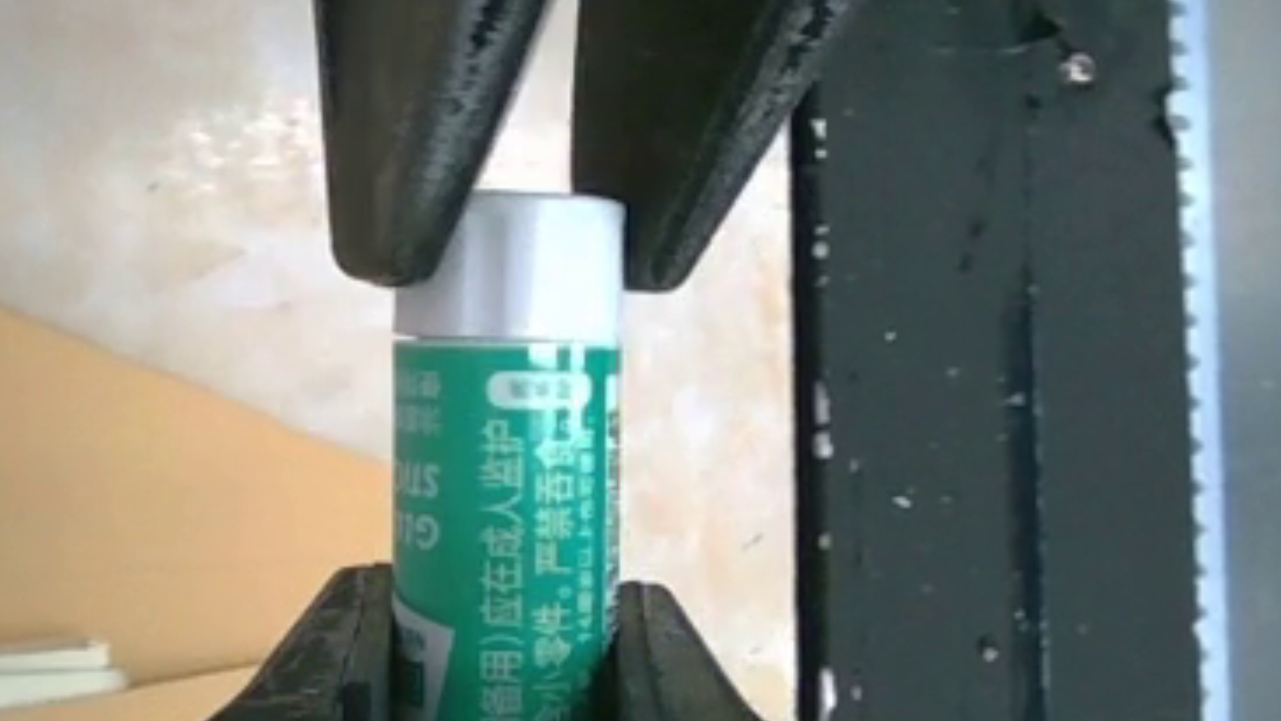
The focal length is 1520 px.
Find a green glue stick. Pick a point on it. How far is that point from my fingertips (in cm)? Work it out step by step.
Where the fingertips would meet: pixel (500, 624), depth ≈ 14.9 cm
Green glue stick: pixel (512, 320), depth ≈ 11.9 cm
Forward = object depth - fingertip depth = 11.9 - 14.9 = -3.0 cm
Right of the fingertips ≈ 0.1 cm
Down from the fingertips ≈ -2.8 cm
Total distance = √(forward² + right² + down²) = √((-3.0)² + 0.1² + (-2.8)²) = 4.1 cm
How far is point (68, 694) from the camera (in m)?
0.279
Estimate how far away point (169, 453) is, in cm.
29.1
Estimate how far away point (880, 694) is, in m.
0.355
